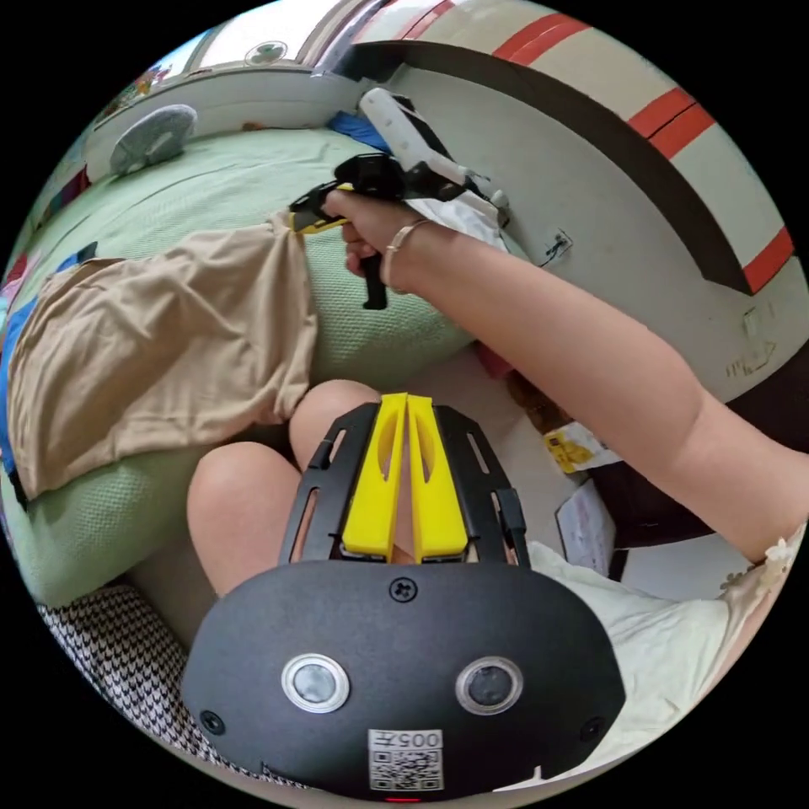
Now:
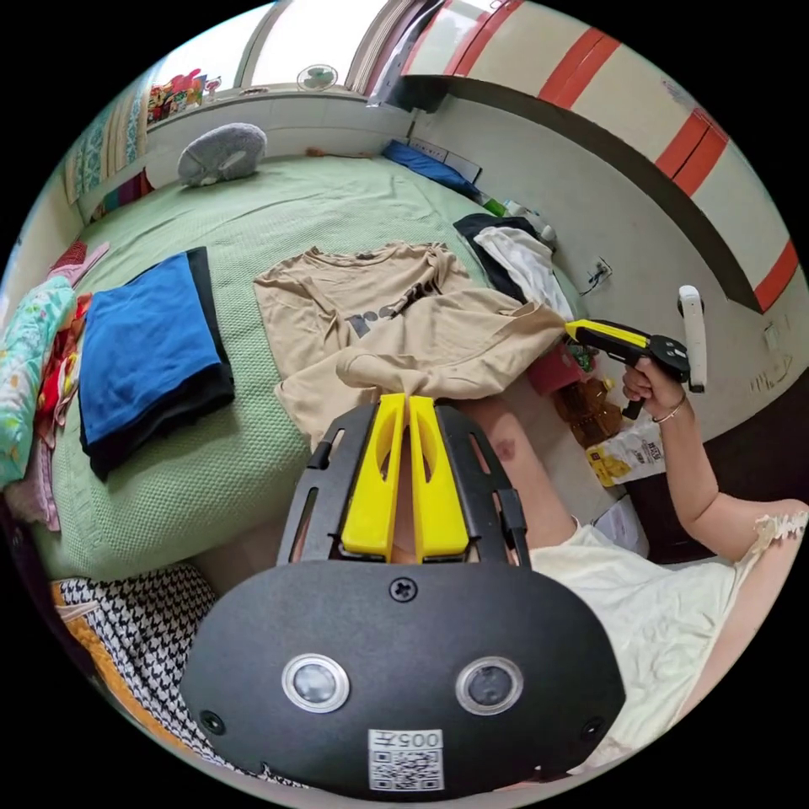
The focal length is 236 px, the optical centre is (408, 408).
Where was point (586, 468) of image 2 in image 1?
[545, 453]
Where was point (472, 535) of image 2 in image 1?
on the gripper
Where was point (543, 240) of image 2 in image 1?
[494, 206]
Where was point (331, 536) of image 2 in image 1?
on the gripper
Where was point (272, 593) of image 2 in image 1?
on the gripper
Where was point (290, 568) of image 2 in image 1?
on the gripper
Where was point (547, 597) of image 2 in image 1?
on the gripper
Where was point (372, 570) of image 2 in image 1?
on the gripper
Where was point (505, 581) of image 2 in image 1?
on the gripper
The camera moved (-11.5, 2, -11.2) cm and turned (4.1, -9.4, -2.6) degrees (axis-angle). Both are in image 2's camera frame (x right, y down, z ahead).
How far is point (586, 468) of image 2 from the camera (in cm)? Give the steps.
In image 1: (545, 453)
Lens distortion: too large to triangulate
Depth by eye ~ 113.7 cm
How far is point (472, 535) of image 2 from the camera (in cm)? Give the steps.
In image 1: it moves with the camera, so can't triangulate
Depth by eye ~ 6.4 cm
